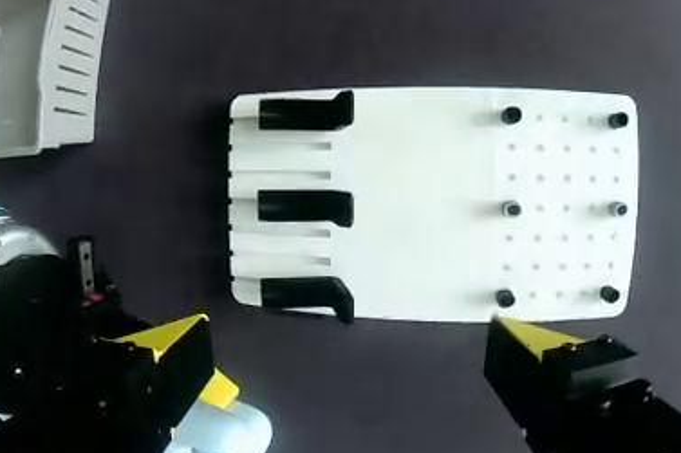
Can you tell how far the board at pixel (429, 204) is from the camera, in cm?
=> Around 24.7 cm.
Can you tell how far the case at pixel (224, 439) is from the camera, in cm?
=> Around 11.0 cm.
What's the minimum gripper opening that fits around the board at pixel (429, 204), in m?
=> Around 0.159 m, I'd say.
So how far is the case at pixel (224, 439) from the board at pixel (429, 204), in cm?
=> Looks like 18.4 cm.
